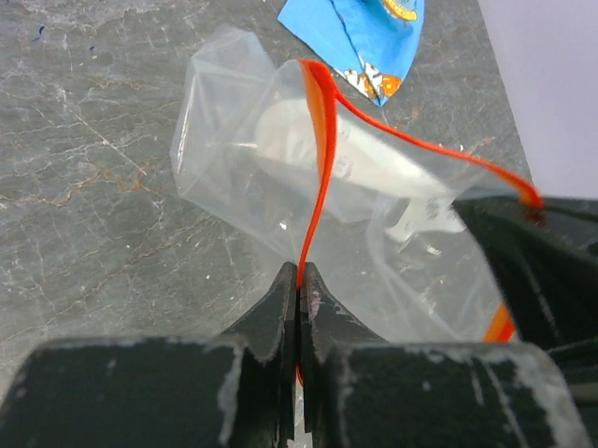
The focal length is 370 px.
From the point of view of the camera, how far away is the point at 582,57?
1.841 feet

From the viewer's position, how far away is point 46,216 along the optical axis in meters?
0.24

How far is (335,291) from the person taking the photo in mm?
348

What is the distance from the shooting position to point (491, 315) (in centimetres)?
47.1

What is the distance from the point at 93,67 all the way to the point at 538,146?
0.66 metres

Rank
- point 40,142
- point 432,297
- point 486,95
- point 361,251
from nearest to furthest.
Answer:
point 40,142 → point 361,251 → point 432,297 → point 486,95

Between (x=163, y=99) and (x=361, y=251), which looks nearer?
(x=163, y=99)

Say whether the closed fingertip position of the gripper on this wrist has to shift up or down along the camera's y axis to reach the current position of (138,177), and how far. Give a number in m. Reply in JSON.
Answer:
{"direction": "up", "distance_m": 0.054}

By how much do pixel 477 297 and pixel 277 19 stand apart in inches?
16.01

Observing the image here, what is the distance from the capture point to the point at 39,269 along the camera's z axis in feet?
0.75

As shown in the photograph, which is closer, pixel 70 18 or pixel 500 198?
pixel 500 198

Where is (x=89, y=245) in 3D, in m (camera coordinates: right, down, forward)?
(-0.147, 0.015, 0.247)

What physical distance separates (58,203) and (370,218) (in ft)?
0.91

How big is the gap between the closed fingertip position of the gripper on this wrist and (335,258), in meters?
0.21

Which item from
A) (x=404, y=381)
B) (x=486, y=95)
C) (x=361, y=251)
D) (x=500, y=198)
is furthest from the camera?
(x=486, y=95)

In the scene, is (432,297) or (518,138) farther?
(518,138)

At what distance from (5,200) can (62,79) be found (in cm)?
9.5

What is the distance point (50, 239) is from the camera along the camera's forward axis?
9.30 inches

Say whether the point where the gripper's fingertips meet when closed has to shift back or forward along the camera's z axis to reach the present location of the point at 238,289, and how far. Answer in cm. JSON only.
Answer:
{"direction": "forward", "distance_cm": 14.9}

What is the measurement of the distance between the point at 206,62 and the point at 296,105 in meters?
0.09

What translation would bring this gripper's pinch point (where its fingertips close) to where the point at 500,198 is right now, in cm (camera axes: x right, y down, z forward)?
(9.1, -3.1, 1.6)

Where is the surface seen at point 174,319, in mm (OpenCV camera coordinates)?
(-96, 71, 266)

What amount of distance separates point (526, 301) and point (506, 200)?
0.147 ft

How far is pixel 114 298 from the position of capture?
0.25 metres

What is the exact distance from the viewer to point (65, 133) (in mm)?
254

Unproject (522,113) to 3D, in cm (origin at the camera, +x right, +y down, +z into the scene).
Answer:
(38.3, -19.4, 63.5)

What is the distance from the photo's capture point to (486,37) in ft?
2.08
